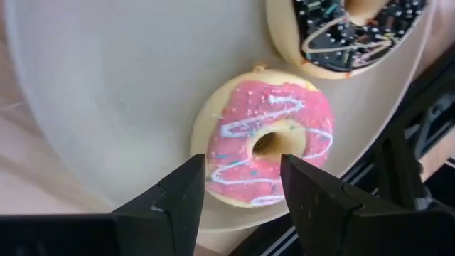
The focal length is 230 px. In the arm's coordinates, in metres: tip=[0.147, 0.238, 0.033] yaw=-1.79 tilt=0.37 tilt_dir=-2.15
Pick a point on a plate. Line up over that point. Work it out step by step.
Plate: pixel (106, 92)
Going straight down, the gripper lands at: (239, 153)
Offset right in the picture ≈ -0.056 m
Offset up in the picture ≈ 0.034 m
Picture right, in the arm's axes = (cos(yaw), sin(yaw)) = (cos(-1.79), sin(-1.79)) = (-0.217, -0.976)
Picture up, in the arm's axes = (-sin(yaw), cos(yaw)) = (0.976, -0.217)
Move = offset right × picture right + offset up × picture up = -0.056 × (-0.217, -0.976) + 0.034 × (0.976, -0.217) = (0.045, 0.047) m
New position = tip + move = (0.147, 0.238) + (0.045, 0.047) = (0.192, 0.285) m
Distance to move = √(0.045² + 0.047²) = 0.065 m
Lined up already (within 0.02 m)? 0.065 ≥ 0.02, so no
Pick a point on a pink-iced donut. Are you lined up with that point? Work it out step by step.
Pink-iced donut: pixel (270, 142)
Going straight down, the gripper lands at: (239, 153)
Offset right in the picture ≈ 0.025 m
Offset up in the picture ≈ -0.005 m, after correcting for the viewing angle (in raw pixels, the point is above the landing spot)
Picture right, in the arm's axes = (cos(yaw), sin(yaw)) = (cos(-1.79), sin(-1.79)) = (-0.217, -0.976)
Picture up, in the arm's axes = (-sin(yaw), cos(yaw)) = (0.976, -0.217)
Move = offset right × picture right + offset up × picture up = 0.025 × (-0.217, -0.976) + (-0.005) × (0.976, -0.217) = (-0.010, -0.023) m
New position = tip + move = (0.147, 0.238) + (-0.010, -0.023) = (0.137, 0.215) m
Distance to move = √((-0.010)² + (-0.023)²) = 0.025 m
Lined up (within 0.02 m)? 0.025 ≥ 0.02, so no
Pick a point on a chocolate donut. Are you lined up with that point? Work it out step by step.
Chocolate donut: pixel (355, 28)
Going straight down, the gripper lands at: (239, 153)
Offset right in the picture ≈ 0.058 m
Offset up in the picture ≈ 0.058 m
Picture right, in the arm's axes = (cos(yaw), sin(yaw)) = (cos(-1.79), sin(-1.79)) = (-0.217, -0.976)
Picture up, in the arm's axes = (-sin(yaw), cos(yaw)) = (0.976, -0.217)
Move = offset right × picture right + offset up × picture up = 0.058 × (-0.217, -0.976) + 0.058 × (0.976, -0.217) = (0.044, -0.069) m
New position = tip + move = (0.147, 0.238) + (0.044, -0.069) = (0.191, 0.169) m
Distance to move = √(0.044² + (-0.069)²) = 0.082 m
Lined up (within 0.02 m)? 0.082 ≥ 0.02, so no
